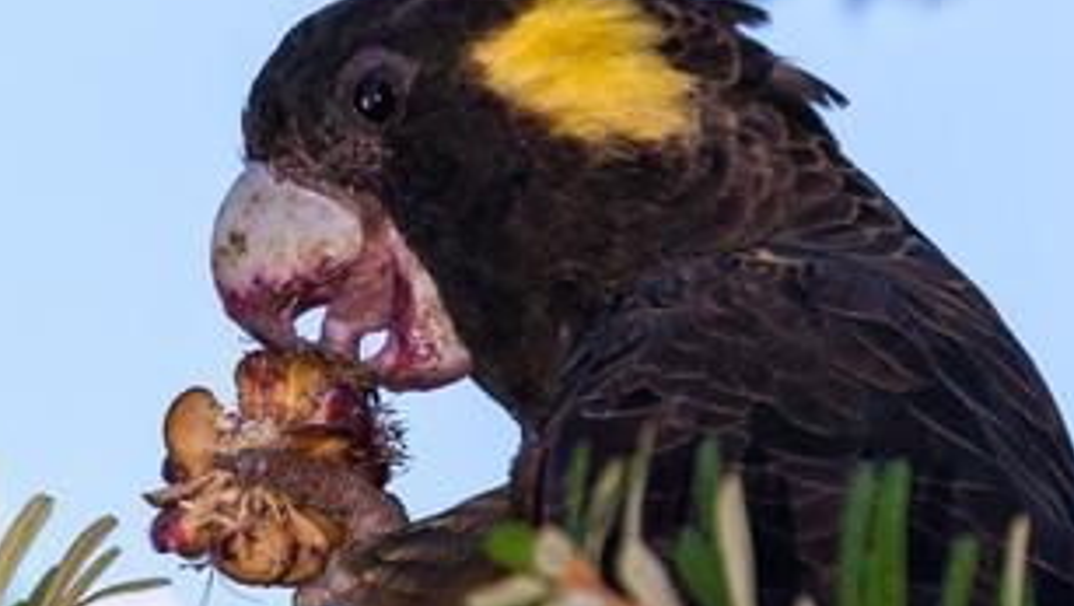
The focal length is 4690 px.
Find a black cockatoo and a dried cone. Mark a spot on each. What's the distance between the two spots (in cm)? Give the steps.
Black cockatoo: at (774, 352), depth ≈ 100.8 cm
Dried cone: at (278, 471), depth ≈ 106.8 cm
Difference across the image ≈ 11.3 cm
Depth difference = 106.8 − 100.8 = 6.0 cm
Total distance = √(difference across the image² + depth difference²) = √(11.3² + 6.0²) = 12.8 cm
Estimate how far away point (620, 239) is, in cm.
112.5
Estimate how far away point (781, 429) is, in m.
0.977
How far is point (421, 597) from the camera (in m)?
1.041
